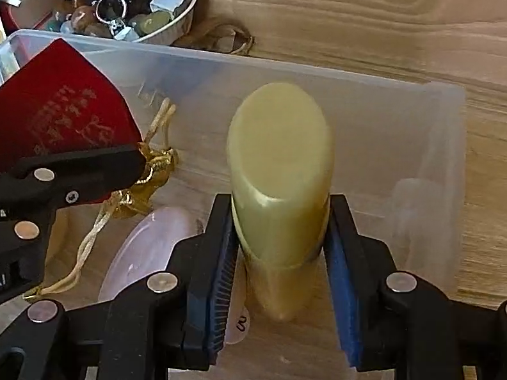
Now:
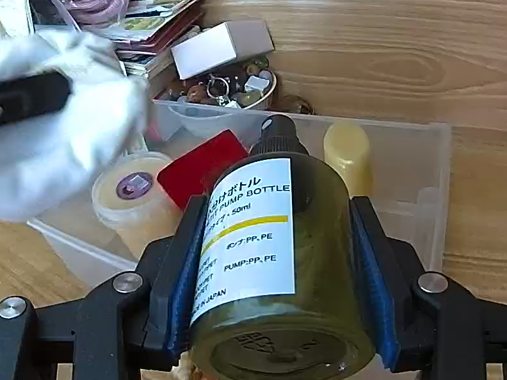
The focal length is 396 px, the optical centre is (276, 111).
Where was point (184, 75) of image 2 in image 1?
out of view
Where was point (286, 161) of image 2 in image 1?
moved
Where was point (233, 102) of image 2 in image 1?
[128, 29]
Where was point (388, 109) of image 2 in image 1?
[356, 43]
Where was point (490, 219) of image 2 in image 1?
[497, 227]
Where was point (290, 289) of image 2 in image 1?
moved
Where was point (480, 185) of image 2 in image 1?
[484, 170]
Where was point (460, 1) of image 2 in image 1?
out of view
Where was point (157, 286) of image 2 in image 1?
on the gripper
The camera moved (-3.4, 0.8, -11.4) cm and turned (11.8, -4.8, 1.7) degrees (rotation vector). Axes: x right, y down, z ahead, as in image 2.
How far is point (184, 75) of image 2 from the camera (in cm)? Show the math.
Same point in image 1: out of view, so can't triangulate
Depth by eye: about 37.3 cm
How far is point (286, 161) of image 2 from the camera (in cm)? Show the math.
Same point in image 1: it moved, so can't triangulate
Depth by eye: about 10.1 cm
